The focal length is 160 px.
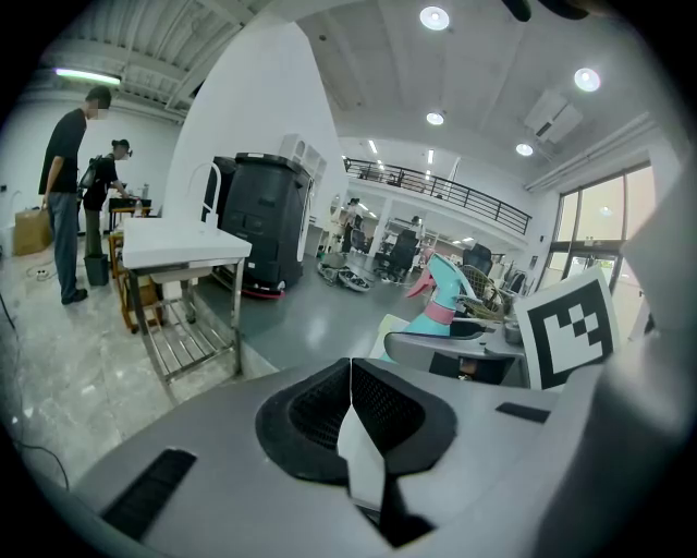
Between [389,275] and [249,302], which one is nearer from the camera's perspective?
[249,302]

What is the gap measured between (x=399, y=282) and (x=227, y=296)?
299.4cm

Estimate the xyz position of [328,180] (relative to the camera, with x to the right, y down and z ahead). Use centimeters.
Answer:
(-43.7, -202.2, 309.2)

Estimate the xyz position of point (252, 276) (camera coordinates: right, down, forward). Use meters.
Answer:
(-0.700, -0.013, 1.083)

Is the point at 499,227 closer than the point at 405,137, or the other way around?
the point at 499,227

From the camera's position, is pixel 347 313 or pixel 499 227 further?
pixel 499 227

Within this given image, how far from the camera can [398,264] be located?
123.34 inches

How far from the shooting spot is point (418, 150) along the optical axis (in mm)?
5532

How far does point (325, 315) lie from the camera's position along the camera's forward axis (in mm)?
1244

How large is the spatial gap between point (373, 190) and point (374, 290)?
15.092 ft

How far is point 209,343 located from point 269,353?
34.0 centimetres

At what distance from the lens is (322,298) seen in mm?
1520

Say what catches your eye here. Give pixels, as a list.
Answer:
- spray bottle (444, 307)

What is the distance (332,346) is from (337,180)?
3690mm

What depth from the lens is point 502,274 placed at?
4.307 m

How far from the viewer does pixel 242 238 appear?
1018mm

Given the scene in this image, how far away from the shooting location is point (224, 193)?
1.072 meters

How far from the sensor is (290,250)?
1.238 m
